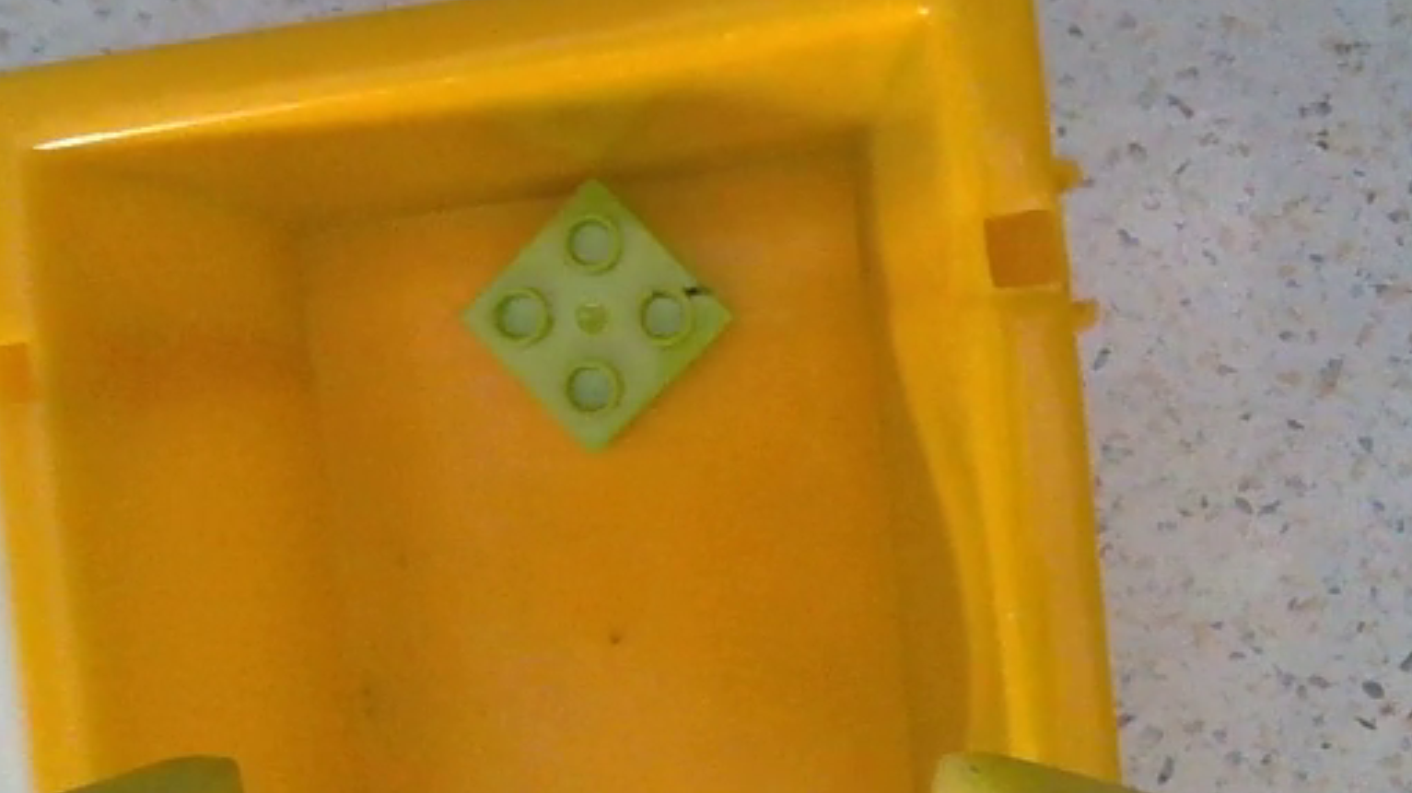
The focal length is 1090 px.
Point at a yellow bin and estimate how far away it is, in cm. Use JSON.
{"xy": [584, 722], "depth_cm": 19.2}
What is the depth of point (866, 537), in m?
0.183
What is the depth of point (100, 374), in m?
0.132
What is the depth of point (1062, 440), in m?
0.109
